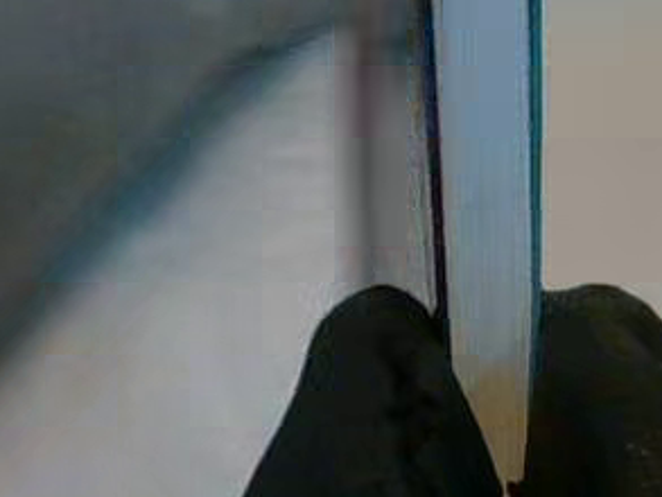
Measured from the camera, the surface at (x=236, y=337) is 38 centimeters away.
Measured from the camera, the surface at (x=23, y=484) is 34 centimeters away.
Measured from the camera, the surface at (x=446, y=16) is 7 centimeters away.
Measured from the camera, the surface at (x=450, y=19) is 7 centimeters away.
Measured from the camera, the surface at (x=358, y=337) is 8 centimeters away.
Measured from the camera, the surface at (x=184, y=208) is 45 centimeters away.
